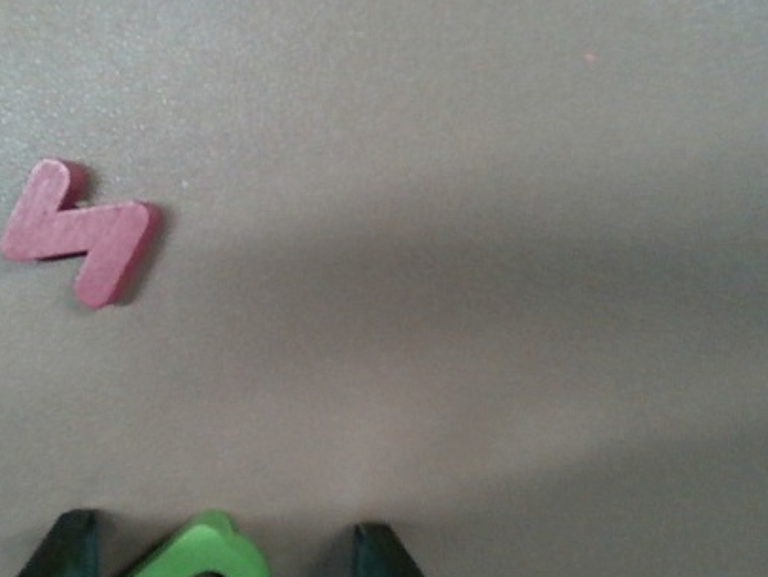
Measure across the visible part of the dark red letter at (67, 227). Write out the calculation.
Physical span ≈ 2.6 cm
Opposite edges: (18, 201), (137, 264)
Span in the image = √((137 - 18)² + (264 - 201)²) = 135 px
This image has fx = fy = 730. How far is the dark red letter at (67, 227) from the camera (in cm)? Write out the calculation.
Distance from the camera = focal length × physical span / span in the image = 730 × 2.6 / 135 = 14.1 cm
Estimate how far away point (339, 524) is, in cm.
15.0
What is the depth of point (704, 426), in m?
0.142
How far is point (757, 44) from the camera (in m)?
0.133
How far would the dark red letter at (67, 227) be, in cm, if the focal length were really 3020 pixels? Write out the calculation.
Distance from the camera = focal length × physical span / span in the image = 3020 × 2.6 / 135 = 58.2 cm
